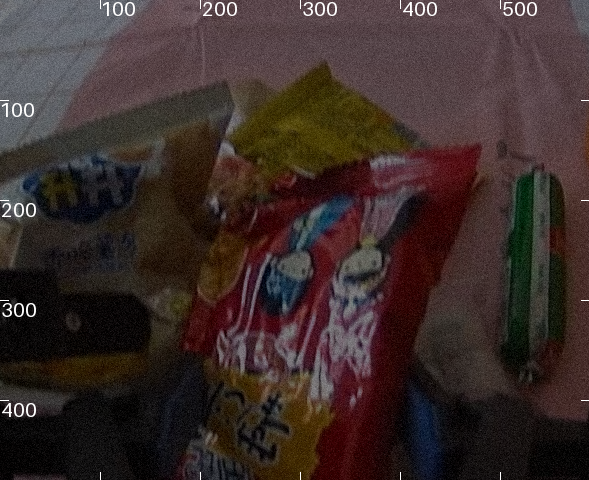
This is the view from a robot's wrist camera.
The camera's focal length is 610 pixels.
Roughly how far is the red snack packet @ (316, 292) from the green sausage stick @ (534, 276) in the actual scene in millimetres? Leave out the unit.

103

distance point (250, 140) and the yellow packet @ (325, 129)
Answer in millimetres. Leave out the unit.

30

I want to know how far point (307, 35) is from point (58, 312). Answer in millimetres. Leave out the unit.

269

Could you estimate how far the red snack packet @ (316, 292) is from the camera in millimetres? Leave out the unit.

126

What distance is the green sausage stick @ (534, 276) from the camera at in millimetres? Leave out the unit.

195

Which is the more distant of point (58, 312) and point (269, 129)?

point (269, 129)

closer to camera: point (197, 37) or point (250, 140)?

point (250, 140)

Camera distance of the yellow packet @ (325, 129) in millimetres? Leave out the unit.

233

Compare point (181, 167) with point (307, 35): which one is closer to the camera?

point (181, 167)

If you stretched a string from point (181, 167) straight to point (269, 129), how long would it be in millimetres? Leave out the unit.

56

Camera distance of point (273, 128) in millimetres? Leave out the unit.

230

